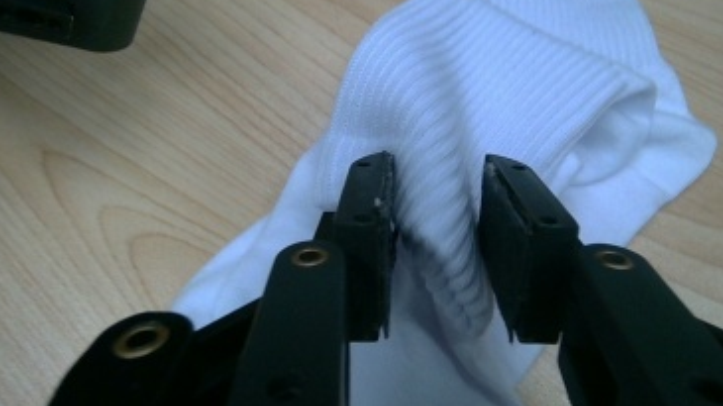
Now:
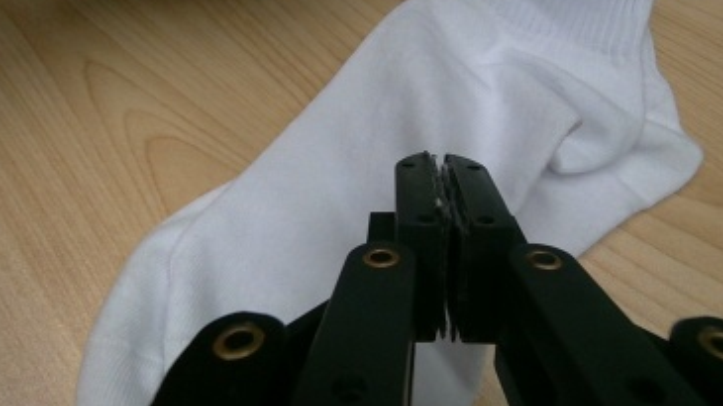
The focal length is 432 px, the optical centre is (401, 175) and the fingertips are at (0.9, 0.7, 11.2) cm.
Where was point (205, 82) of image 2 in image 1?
[183, 160]
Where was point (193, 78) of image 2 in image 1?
[168, 157]
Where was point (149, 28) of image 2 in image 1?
[112, 104]
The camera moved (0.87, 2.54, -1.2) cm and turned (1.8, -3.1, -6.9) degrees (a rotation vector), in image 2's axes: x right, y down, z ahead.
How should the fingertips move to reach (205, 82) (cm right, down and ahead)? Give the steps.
Same point in image 1: (183, 160)
Lens distortion: small
With the camera's turn undone = (183, 160) rotated by (-1.8, 3.1, 6.9) degrees = (214, 150)
Shift in y = 150 - 82 = 68 px
Pixels from centre = 150 - 175 = -25 px
Depth = (focal length * move down - pixels from centre * move ahead) / shift = (432 * 2.54 - (-25) * (-1.2)) / 68 = (1097.28 - 30) / 68 = 1067.28 / 68 = 15.7 cm
Right of the camera = (x - centre x) * depth / focal length = (205 - 401) * 15.7 / 432 = -7.1 cm
Down from the camera = (y - centre y) * depth / focal length = (82 - 175) * 15.7 / 432 = -3.4 cm
Offset = (right, down, depth) - fingertips = (-7.1, -3.4, 15.7) - (0.9, 0.7, 11.2) = (-8.0, -4.1, 4.5) cm
Between the fingers? no
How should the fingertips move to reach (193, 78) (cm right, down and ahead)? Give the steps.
Same point in image 1: (168, 157)
Lens distortion: small
With the camera's turn undone = (168, 157) rotated by (-1.8, 3.1, 6.9) degrees = (201, 145)
Shift in y = 145 - 78 = 67 px
Pixels from centre = 145 - 175 = -30 px
Depth = (focal length * move down - pixels from centre * move ahead) / shift = (432 * 2.54 - (-30) * (-1.2)) / 67 = (1097.28 - 36) / 67 = 1061.28 / 67 = 15.8 cm
Right of the camera = (x - centre x) * depth / focal length = (193 - 401) * 15.8 / 432 = -7.6 cm
Down from the camera = (y - centre y) * depth / focal length = (78 - 175) * 15.8 / 432 = -3.5 cm
Offset = (right, down, depth) - fingertips = (-7.6, -3.5, 15.8) - (0.9, 0.7, 11.2) = (-8.5, -4.2, 4.6) cm
Between the fingers? no
